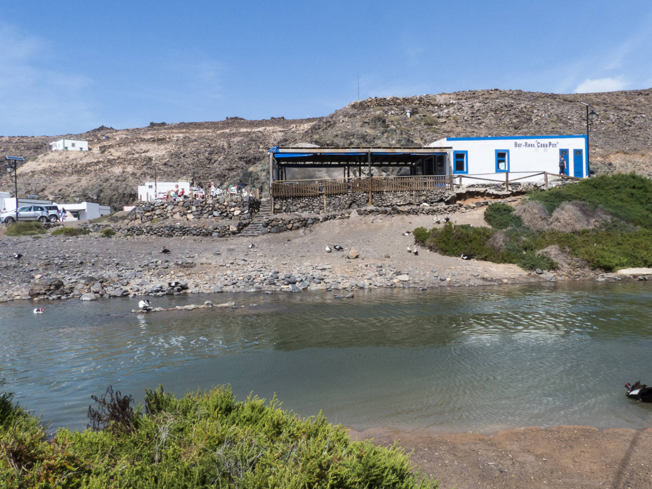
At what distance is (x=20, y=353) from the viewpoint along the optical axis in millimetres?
9860

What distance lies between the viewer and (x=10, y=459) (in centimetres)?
274

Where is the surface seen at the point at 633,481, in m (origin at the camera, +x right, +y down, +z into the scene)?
(3.04, 2.35, 4.25)

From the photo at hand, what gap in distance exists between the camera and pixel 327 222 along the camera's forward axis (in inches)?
1037

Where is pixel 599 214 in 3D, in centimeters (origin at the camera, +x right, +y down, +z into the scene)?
(1562, -173, 2461)

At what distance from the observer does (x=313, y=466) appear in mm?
2851

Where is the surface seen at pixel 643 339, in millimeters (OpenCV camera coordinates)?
(7465, 2247, 10149)

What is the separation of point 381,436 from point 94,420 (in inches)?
134

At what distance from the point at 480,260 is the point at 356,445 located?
64.8 feet

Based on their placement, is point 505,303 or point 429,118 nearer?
point 505,303

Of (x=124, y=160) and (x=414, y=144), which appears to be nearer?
(x=414, y=144)

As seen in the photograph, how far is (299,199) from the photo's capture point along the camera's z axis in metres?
28.2

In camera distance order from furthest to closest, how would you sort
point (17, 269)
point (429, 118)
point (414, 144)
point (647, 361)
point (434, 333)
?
point (429, 118), point (414, 144), point (17, 269), point (434, 333), point (647, 361)

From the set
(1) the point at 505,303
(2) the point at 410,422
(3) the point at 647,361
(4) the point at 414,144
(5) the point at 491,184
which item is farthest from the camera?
(4) the point at 414,144

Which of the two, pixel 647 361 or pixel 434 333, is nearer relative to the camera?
pixel 647 361

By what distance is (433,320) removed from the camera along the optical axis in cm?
1253

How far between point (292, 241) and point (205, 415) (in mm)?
20678

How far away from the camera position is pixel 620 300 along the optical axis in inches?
587

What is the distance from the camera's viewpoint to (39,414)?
21.1 ft

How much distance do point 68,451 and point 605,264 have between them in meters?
23.4

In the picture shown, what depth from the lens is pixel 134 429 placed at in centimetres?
381

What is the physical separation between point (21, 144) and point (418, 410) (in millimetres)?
91737

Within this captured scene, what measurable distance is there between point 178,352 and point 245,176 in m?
32.1
